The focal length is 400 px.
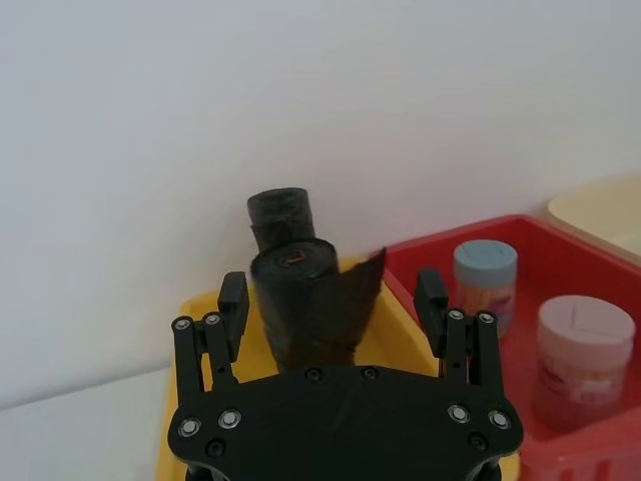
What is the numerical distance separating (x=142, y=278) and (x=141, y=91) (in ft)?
0.518

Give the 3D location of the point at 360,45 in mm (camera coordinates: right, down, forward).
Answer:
(33, -163, 339)

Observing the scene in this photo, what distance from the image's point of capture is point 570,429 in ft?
0.805

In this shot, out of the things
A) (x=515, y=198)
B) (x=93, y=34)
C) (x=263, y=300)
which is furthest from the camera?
(x=515, y=198)

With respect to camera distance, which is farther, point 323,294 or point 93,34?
point 93,34

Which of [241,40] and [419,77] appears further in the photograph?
[419,77]

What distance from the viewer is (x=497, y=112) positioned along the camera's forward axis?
403mm

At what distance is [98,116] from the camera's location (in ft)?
0.994

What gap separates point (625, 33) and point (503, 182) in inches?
7.06

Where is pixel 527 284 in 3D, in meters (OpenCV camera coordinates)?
(0.205, 0.049, 0.392)

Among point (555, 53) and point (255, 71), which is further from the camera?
point (555, 53)

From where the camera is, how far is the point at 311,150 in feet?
1.180

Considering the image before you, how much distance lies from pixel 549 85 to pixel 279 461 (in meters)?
0.451

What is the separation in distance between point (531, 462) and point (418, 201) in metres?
0.265

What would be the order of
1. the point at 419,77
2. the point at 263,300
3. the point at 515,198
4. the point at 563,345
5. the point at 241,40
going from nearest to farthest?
the point at 263,300 < the point at 563,345 < the point at 241,40 < the point at 419,77 < the point at 515,198

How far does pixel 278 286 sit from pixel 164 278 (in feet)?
0.714

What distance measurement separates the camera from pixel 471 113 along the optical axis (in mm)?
394

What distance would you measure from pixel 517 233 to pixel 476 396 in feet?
1.095

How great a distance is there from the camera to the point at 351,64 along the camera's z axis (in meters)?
0.344

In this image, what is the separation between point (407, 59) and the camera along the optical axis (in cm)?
35.6

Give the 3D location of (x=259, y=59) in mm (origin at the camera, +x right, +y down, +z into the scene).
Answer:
(-51, -144, 323)

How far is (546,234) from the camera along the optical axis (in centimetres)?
36.6

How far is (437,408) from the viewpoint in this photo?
0.103 m
